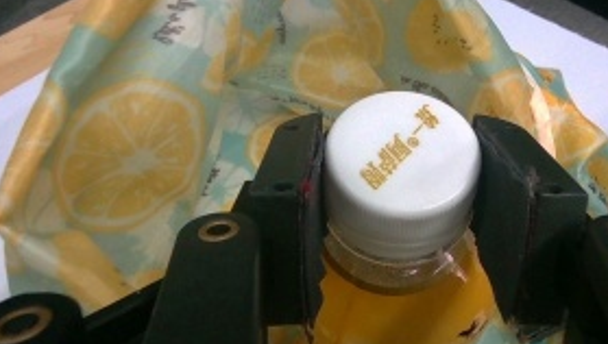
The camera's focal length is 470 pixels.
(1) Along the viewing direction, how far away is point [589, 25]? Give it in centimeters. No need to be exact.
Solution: 116
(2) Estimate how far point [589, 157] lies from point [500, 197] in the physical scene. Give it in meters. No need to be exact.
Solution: 0.13
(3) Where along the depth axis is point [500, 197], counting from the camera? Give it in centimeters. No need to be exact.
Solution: 9
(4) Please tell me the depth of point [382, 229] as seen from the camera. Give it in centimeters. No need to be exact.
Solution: 9
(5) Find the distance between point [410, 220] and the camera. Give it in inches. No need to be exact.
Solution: 3
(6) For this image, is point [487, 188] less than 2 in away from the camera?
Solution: No.
